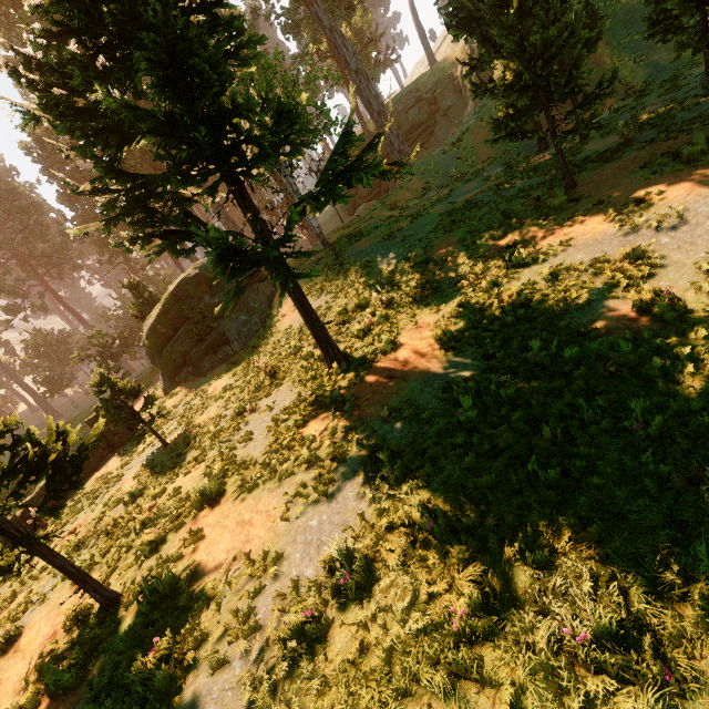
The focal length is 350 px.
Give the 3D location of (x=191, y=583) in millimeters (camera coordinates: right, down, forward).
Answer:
(-2776, 3887, 6023)

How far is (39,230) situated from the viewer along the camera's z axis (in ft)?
133

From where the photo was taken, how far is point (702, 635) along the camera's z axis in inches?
124

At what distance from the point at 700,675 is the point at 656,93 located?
2344cm

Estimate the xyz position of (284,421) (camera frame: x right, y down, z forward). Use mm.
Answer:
(-1921, 1830, 9680)

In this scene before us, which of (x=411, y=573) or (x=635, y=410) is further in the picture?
(x=635, y=410)

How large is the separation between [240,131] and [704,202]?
10271 millimetres

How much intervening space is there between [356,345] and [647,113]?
1541 cm

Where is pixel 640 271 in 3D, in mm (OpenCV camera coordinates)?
(6469, -1864, 8008)

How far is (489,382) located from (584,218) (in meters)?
6.75

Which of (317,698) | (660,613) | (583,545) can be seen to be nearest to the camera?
(660,613)

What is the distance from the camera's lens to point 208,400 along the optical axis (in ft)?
51.7

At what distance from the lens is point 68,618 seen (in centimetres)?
676

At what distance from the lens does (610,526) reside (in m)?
4.20

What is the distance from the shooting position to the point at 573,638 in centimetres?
342

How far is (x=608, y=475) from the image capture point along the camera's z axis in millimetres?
4758

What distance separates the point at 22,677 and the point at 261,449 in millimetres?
5452

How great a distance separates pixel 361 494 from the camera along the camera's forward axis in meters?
6.20

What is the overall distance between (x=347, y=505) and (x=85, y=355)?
98.2 ft

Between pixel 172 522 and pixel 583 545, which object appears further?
pixel 172 522

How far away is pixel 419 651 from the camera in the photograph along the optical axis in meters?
3.79

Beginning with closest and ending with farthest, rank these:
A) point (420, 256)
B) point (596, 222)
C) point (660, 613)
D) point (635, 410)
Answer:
point (660, 613)
point (635, 410)
point (596, 222)
point (420, 256)

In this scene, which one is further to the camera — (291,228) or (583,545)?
(291,228)
